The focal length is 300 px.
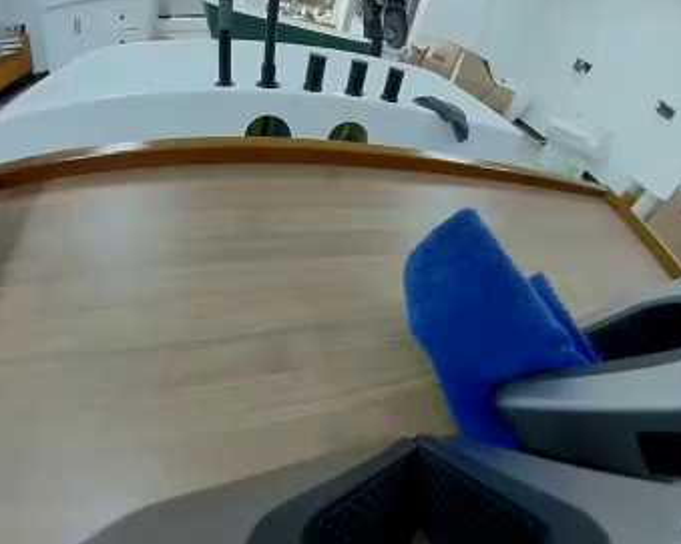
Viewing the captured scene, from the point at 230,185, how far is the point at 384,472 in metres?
0.18

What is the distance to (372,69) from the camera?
99.9 centimetres

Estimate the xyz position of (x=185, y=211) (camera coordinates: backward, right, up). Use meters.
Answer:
(-0.179, -0.092, 0.036)

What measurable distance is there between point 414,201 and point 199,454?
0.643 ft

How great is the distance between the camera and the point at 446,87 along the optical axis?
1.05m

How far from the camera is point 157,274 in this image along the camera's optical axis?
0.15 meters

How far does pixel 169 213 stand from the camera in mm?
176

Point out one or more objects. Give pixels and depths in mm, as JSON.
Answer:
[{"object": "cloth", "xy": [477, 318], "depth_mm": 102}]

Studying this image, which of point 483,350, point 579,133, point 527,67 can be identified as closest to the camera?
point 483,350

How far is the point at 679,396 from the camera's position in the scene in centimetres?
4.2

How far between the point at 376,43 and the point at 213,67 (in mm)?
2773

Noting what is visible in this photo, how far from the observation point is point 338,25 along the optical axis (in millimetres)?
2922

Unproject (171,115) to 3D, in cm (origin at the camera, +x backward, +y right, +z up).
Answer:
(-62.6, -38.4, 34.2)

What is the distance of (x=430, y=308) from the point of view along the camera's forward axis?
0.11 m

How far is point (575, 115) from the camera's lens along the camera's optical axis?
251.4 centimetres

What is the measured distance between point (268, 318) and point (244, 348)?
0.02 metres

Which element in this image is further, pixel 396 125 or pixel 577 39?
pixel 577 39

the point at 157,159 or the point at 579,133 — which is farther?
the point at 579,133
